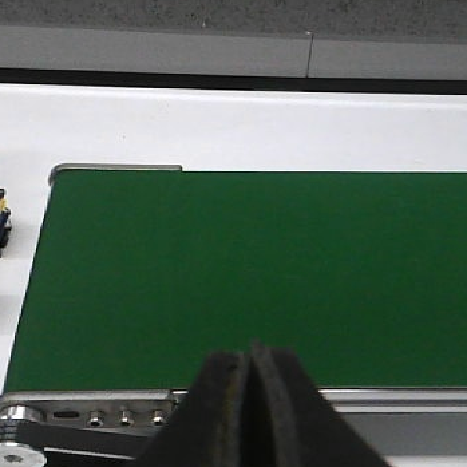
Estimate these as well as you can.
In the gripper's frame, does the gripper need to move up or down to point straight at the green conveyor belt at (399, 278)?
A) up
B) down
B
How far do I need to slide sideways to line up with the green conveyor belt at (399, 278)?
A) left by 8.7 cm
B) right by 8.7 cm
B
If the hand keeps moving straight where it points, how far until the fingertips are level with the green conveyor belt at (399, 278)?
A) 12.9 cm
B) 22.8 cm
B
